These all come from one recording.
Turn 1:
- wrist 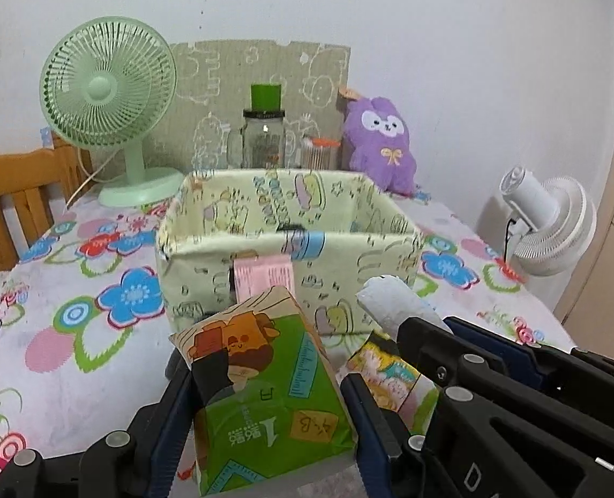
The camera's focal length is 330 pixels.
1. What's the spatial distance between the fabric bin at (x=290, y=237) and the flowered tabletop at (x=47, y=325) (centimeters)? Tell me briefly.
26.0 cm or so.
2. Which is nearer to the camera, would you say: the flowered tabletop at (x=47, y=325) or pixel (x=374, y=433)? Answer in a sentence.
Pixel (x=374, y=433) is in front.
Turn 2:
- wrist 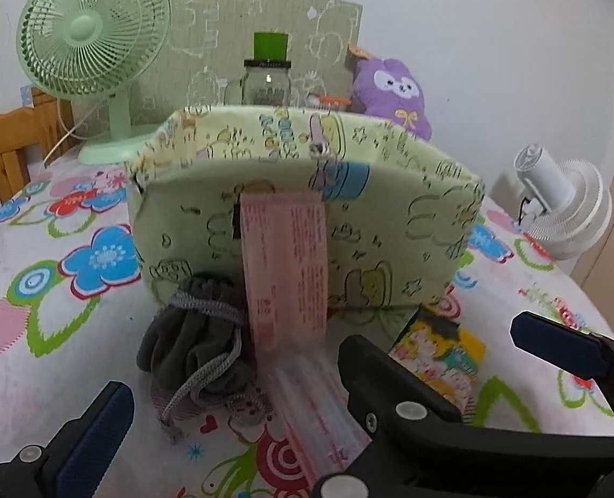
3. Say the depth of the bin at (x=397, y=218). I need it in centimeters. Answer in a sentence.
It's about 17.1 cm away.
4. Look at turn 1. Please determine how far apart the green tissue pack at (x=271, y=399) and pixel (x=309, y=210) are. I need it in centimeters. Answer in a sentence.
It comes to 29.0 cm.
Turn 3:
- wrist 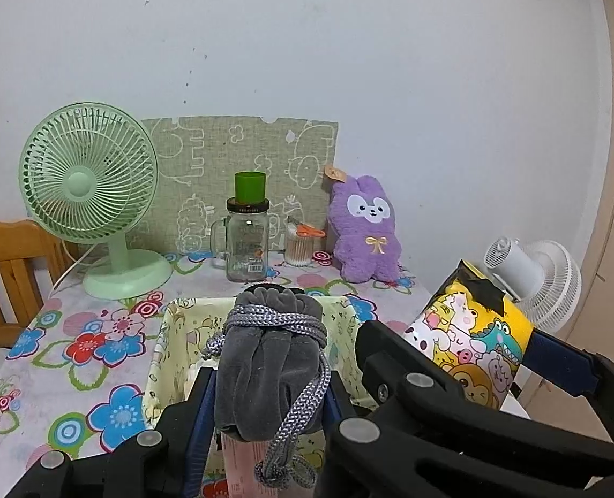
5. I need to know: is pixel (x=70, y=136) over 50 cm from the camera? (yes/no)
No.
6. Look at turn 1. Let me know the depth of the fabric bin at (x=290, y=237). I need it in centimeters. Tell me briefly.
21.8 cm or so.
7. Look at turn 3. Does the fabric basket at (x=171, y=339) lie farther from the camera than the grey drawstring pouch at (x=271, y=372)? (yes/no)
Yes.
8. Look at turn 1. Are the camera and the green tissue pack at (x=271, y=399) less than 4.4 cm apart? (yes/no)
No.
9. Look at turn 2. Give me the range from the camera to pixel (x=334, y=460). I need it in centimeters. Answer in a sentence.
That's 11.4 cm.
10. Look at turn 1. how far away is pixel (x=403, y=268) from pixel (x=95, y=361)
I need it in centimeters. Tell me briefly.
About 26.4 cm.
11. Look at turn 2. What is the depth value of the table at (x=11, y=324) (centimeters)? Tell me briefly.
Close to 15.7 cm.
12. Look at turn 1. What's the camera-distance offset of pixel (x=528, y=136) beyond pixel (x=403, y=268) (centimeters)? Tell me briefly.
Estimated 52.3 cm.
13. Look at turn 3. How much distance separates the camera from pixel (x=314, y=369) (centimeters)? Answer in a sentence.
I'd estimate 10.7 cm.
